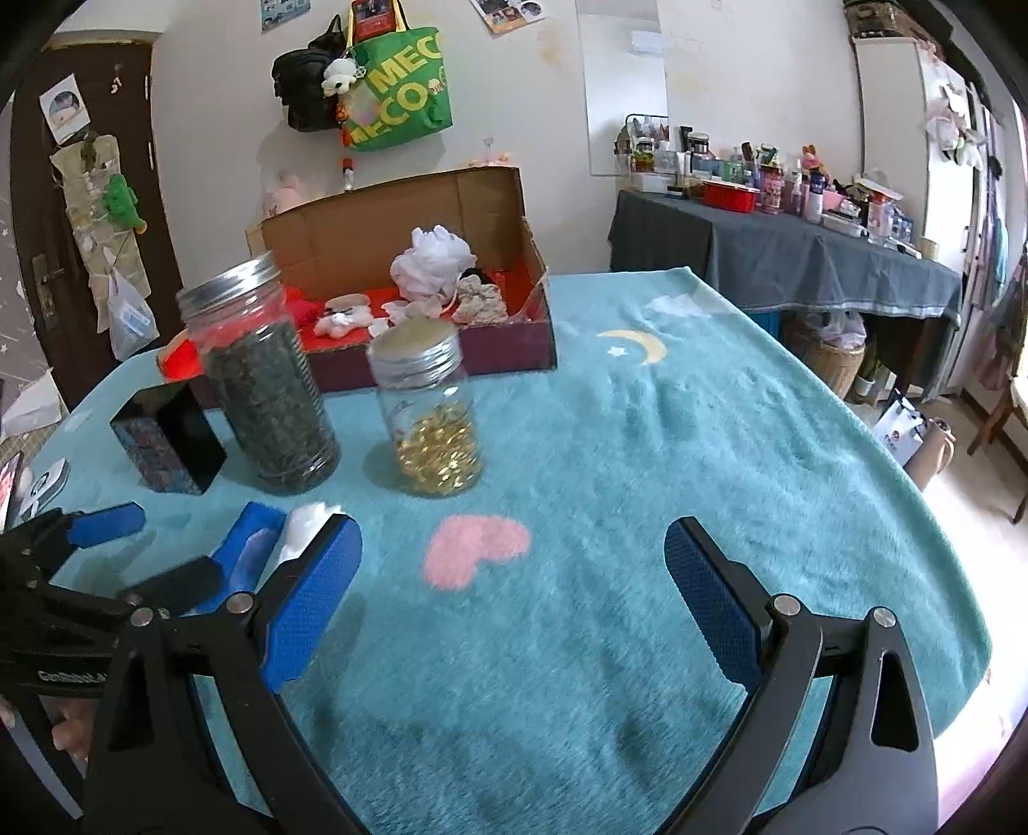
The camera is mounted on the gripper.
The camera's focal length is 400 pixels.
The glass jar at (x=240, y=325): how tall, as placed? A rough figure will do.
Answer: approximately 12 cm
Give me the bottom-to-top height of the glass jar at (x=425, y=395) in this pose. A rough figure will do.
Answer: approximately 8 cm
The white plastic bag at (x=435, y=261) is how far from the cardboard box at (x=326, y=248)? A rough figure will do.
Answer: approximately 19 cm
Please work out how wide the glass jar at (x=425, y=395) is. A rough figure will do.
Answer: approximately 4 cm
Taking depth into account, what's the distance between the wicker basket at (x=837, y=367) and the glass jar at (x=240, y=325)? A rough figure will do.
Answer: approximately 143 cm
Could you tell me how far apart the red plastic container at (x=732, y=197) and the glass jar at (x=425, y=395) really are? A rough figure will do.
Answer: approximately 107 cm
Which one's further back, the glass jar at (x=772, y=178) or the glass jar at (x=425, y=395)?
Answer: the glass jar at (x=772, y=178)
